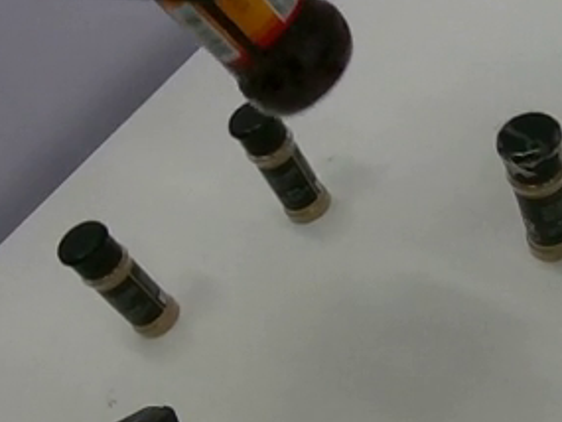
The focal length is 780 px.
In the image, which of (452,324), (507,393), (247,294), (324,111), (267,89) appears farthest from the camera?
(324,111)

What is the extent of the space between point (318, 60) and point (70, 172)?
1.878 ft

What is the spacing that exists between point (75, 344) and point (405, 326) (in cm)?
29.9

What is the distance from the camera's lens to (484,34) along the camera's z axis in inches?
28.54

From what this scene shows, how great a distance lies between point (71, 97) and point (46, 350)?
0.310m

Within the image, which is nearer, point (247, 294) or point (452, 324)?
point (452, 324)

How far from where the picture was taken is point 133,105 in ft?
3.093

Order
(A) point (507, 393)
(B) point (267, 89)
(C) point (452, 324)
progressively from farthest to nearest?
(C) point (452, 324) → (A) point (507, 393) → (B) point (267, 89)

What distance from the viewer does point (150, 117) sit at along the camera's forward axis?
87.8 centimetres

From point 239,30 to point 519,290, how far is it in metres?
0.263

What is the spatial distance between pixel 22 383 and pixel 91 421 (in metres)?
0.098

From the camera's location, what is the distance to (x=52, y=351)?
690 millimetres

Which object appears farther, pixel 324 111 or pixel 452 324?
pixel 324 111

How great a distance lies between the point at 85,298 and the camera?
72.0 cm

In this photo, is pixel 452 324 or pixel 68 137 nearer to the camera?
pixel 452 324

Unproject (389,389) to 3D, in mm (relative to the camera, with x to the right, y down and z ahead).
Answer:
(72, 119, 510)

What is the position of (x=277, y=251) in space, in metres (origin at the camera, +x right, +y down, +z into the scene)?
(-0.002, 0.034, 0.650)

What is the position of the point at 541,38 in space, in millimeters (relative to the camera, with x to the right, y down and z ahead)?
(231, -154, 685)

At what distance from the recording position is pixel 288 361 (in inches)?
22.27

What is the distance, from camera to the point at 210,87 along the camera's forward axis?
0.867m

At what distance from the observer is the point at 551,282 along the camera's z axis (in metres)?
0.508

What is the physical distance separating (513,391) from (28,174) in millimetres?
605

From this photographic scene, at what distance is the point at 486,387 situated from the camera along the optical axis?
0.477 m
